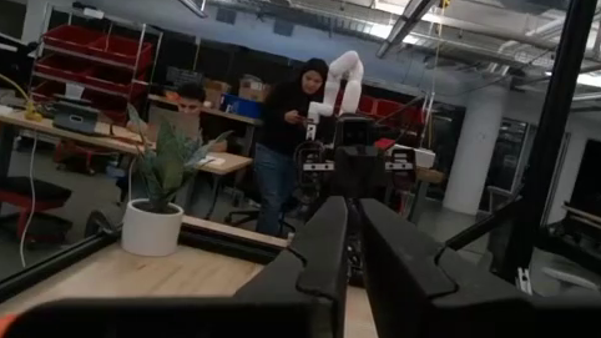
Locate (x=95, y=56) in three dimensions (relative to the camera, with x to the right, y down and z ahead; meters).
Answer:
(-1.987, -1.093, 3.942)

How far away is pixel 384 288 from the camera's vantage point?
8.4cm

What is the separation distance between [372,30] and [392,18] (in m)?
0.259

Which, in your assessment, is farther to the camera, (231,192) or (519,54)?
(519,54)

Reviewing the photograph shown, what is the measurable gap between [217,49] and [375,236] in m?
4.832

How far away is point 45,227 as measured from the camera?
2615mm

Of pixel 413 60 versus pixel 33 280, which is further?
pixel 413 60

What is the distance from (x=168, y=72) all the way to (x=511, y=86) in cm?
404.6

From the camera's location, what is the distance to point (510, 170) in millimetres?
4677

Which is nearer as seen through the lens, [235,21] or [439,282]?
[439,282]

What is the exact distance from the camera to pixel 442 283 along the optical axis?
62 millimetres

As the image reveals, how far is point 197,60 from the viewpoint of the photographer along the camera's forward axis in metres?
4.588

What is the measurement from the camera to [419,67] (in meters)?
4.738

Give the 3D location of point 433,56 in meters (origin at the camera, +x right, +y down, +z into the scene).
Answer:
(1.604, -1.354, 4.740)

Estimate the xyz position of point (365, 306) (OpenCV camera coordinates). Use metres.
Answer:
(0.113, 0.234, 0.697)

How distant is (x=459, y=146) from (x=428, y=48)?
1235 millimetres

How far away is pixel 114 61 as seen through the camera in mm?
3962

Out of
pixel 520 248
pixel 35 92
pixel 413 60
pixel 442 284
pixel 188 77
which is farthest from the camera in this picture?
pixel 413 60

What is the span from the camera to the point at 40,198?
252.2cm

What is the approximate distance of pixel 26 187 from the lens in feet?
8.489

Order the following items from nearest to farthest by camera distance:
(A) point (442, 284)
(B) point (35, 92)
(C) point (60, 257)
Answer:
(A) point (442, 284) < (C) point (60, 257) < (B) point (35, 92)

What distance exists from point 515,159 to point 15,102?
484.0 cm

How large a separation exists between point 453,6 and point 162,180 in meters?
4.081
